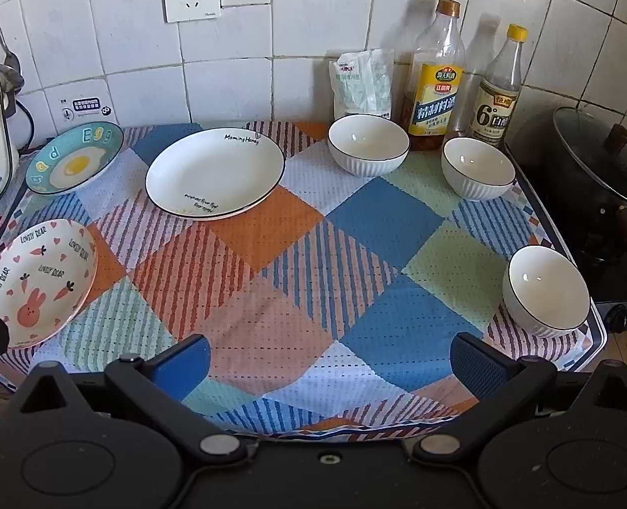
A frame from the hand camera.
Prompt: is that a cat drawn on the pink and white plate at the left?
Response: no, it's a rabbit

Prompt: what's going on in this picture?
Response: a two-fingered gripper is facing a kitchen counter with a patchwork-style cloth, where some dishes and condiments are laid out.

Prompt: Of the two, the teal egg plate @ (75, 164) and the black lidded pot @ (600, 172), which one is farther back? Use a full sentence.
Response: From the camera's viewpoint, the farther of the teal egg plate @ (75, 164) and the black lidded pot @ (600, 172) is the teal egg plate.

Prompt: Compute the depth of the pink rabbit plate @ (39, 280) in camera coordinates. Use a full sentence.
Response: The camera's distance to the pink rabbit plate @ (39, 280) comes out to 391 millimeters.

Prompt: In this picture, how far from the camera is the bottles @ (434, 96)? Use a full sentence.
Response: The distance between the lens and the bottles @ (434, 96) is 502 millimeters.

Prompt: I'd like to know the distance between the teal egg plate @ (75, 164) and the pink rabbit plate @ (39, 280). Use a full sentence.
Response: The direct distance between the teal egg plate @ (75, 164) and the pink rabbit plate @ (39, 280) works out to 238 millimeters.

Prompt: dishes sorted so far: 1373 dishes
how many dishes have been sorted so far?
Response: 1373 dishes have been sorted so far.

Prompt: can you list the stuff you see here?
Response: there are three plates, three bowls, two bottles, a small bag, a pot with a lid and a wall socket, plus the gripper.

